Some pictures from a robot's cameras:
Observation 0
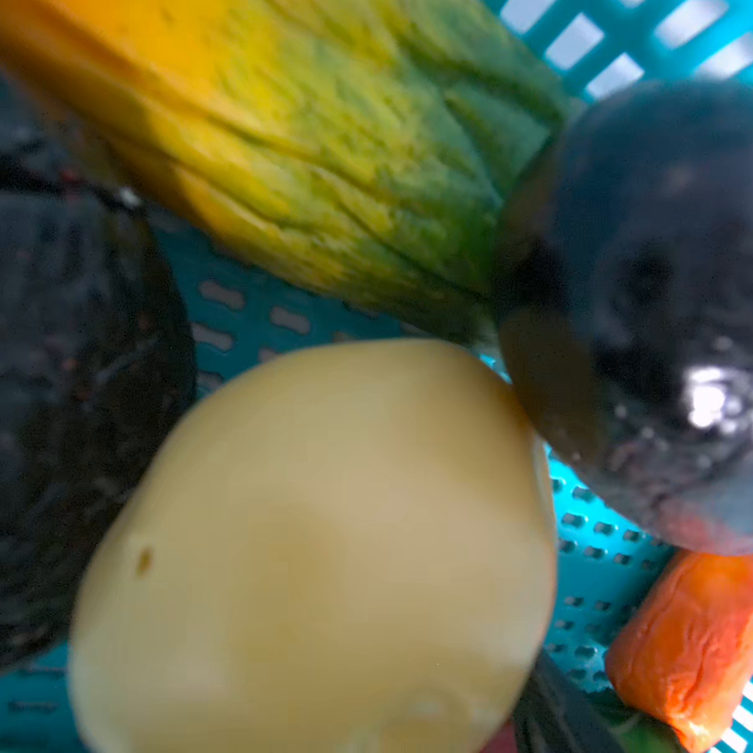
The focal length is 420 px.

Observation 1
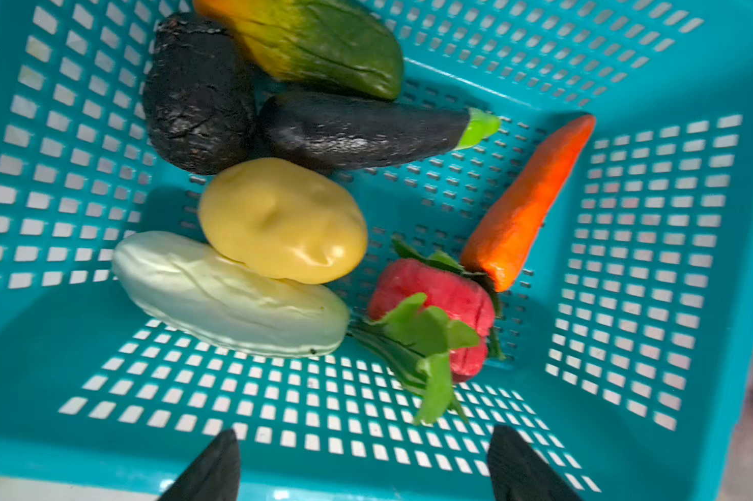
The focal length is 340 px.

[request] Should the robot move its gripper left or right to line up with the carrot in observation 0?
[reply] right
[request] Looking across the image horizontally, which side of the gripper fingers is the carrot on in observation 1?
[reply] right
